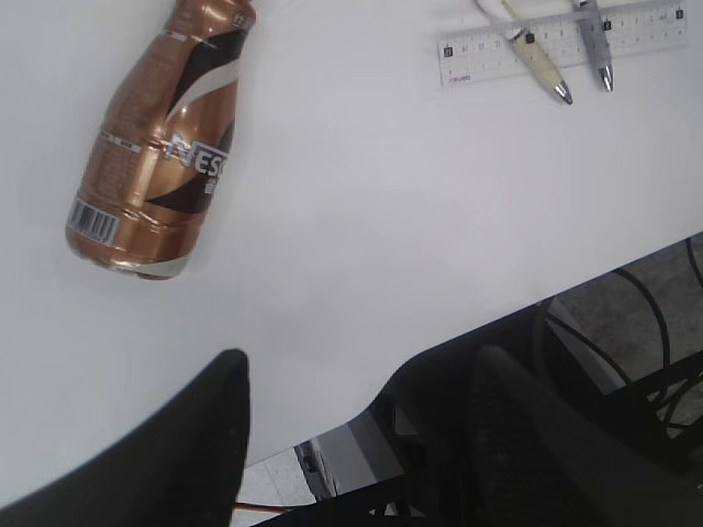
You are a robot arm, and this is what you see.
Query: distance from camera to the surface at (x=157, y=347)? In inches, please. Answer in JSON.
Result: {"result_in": 12.4}
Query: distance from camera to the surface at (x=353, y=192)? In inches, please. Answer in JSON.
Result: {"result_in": 12.7}
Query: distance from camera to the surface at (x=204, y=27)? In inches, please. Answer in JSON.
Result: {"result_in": 9.7}
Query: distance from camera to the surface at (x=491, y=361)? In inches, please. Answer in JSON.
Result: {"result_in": 4.3}
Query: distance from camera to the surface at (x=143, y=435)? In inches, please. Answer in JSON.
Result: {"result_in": 3.3}
